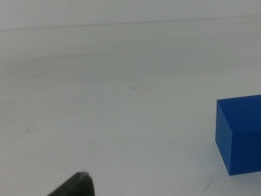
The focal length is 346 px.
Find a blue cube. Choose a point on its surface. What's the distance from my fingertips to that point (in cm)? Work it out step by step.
Where the fingertips would meet: at (195, 194), depth ≈ 11.9 cm
Blue cube: at (251, 132), depth ≈ 28.7 cm
Ahead = object depth − fingertip depth = 28.7 − 11.9 = 16.8 cm
Right of the fingertips ≈ 5.6 cm
Down from the fingertips ≈ -0.7 cm
Distance = √(ahead² + right² + down²) = √(16.8² + 5.6² + (-0.7)²) = 17.7 cm
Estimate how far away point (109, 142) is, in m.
0.35
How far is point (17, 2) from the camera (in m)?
0.59
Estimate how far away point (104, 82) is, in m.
0.45
